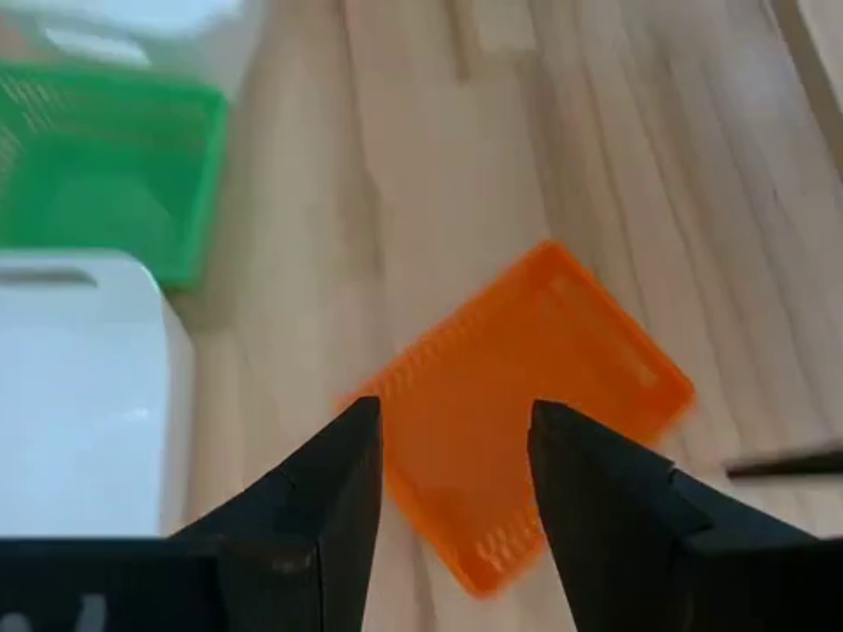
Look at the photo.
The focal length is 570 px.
Going by the photo, to move the orange basket at (543, 341) to where the green basket at (71, 158) is, would you go right or left? Answer: Left
The white basket at (23, 353) is the destination. Which way should the orange basket at (543, 341) be pushed: left or right? Answer: Left
Within the camera frame, is the green basket at (71, 158) situated up or down from the orange basket at (543, 341)? Answer: Up
In the image, should the white basket at (23, 353) move up or down to reach the green basket at (71, 158)? Answer: Up
